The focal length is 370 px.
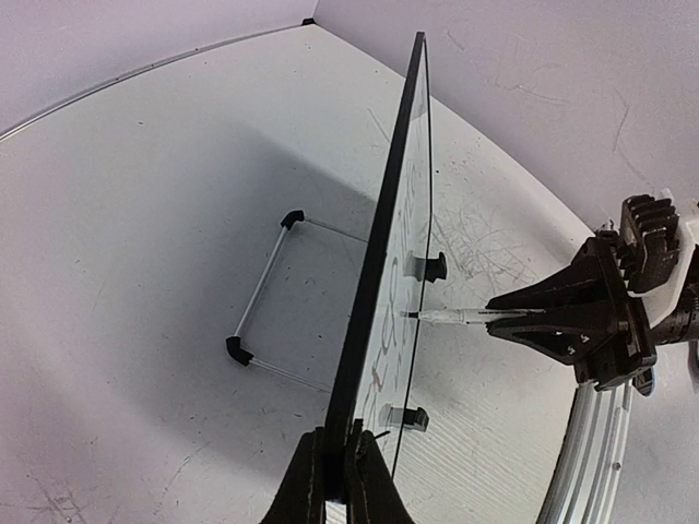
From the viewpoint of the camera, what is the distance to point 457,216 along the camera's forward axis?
466 millimetres

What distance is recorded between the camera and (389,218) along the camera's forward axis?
12.1 cm

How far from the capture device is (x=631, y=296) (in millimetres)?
184

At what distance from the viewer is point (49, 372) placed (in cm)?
21.4

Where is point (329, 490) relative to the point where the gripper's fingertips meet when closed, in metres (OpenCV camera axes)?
(-0.003, 0.002, -0.020)

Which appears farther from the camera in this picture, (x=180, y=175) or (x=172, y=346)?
(x=180, y=175)

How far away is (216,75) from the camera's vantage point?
0.475 meters

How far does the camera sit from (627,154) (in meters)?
0.513

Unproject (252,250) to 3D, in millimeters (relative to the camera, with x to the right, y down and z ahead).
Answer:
(-81, -5, 339)

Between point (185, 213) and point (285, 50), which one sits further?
point (285, 50)

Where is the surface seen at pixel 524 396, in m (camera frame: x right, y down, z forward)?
(0.197, 0.150, 0.347)

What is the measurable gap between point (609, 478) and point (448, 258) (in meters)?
0.342

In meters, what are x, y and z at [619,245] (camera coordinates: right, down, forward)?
(0.160, -0.006, 0.172)

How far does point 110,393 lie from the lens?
0.745 ft

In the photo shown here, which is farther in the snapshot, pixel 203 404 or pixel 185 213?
pixel 185 213

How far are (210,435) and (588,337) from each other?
26.5 centimetres

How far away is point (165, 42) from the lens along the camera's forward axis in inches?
18.09

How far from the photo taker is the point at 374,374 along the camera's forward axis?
4.56 inches

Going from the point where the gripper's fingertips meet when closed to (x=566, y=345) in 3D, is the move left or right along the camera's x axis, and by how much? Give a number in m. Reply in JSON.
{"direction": "right", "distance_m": 0.152}

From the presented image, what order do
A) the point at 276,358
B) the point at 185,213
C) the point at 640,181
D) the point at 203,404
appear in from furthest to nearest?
the point at 640,181 → the point at 185,213 → the point at 276,358 → the point at 203,404

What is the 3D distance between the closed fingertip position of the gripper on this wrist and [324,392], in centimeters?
20.3

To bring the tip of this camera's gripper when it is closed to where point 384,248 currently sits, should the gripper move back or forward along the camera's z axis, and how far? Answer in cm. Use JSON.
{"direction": "forward", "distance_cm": 2.0}

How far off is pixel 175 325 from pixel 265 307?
0.079 meters

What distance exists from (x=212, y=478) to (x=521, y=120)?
70.3 centimetres

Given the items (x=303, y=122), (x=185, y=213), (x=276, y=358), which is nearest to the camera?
(x=276, y=358)

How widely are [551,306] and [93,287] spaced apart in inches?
13.68

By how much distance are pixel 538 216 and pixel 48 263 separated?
25.58 inches
